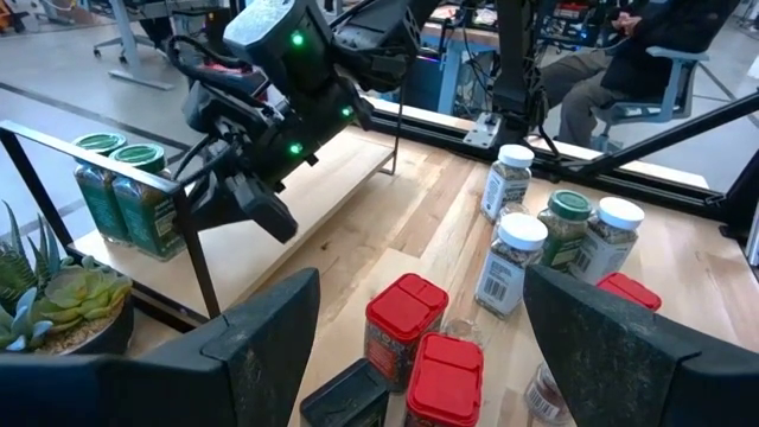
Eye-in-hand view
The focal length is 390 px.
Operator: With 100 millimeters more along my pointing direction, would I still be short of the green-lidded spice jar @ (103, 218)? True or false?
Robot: True
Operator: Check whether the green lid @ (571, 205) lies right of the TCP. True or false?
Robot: True
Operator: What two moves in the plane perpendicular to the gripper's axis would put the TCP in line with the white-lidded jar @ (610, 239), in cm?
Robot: Right: 24.1 centimeters / down: 11.2 centimeters
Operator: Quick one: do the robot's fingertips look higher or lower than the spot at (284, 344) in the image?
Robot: Higher
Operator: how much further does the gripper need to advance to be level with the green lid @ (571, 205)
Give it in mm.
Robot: 303 millimeters
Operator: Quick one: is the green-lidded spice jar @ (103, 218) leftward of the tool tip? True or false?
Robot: True
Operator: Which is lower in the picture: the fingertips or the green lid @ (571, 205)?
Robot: The fingertips
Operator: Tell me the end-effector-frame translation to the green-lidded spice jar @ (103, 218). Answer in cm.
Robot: Left: 28.4 centimeters / down: 7.4 centimeters / forward: 25.3 centimeters
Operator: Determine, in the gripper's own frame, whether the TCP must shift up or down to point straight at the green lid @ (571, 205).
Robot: Down
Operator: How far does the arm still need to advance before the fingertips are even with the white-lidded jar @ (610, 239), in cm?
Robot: 29.3 centimeters
